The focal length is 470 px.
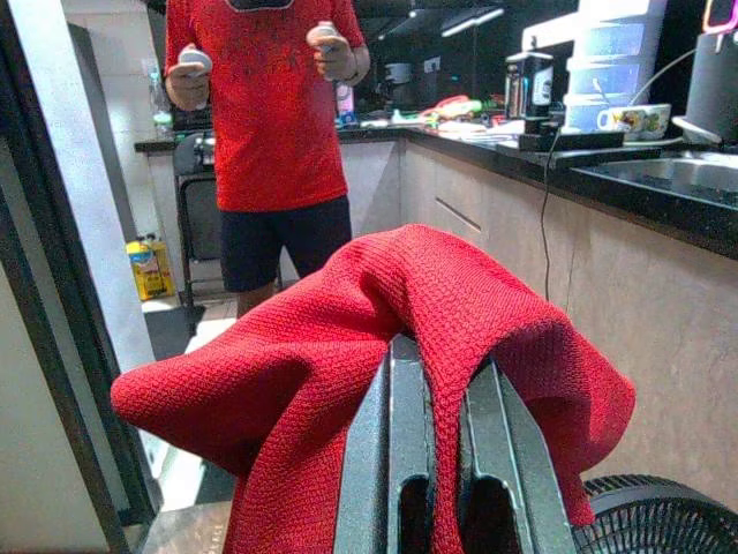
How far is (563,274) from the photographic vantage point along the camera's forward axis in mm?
942

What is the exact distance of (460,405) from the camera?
0.243 ft

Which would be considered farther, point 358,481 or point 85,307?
point 85,307

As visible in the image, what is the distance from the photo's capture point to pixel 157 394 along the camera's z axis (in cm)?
10.0

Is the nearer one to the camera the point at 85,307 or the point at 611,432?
the point at 611,432

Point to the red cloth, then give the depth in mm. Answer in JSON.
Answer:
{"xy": [381, 313], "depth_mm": 107}

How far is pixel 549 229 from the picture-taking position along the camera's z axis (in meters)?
0.978

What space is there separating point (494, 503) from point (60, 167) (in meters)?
1.038

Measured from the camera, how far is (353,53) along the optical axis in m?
1.091

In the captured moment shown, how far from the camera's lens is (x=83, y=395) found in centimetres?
94.9

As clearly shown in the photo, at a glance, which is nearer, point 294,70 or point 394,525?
point 394,525

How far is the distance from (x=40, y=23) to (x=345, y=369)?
1.100 meters

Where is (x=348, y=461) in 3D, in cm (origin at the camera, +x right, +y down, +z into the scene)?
(-0.4, 2.7, 6.8)

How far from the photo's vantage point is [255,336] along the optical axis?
114 millimetres

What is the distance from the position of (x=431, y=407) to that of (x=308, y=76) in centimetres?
115.4

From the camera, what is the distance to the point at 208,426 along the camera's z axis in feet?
0.340

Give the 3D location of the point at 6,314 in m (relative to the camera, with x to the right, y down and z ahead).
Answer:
(-0.635, 0.067, 0.809)

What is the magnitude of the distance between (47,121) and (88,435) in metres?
0.585
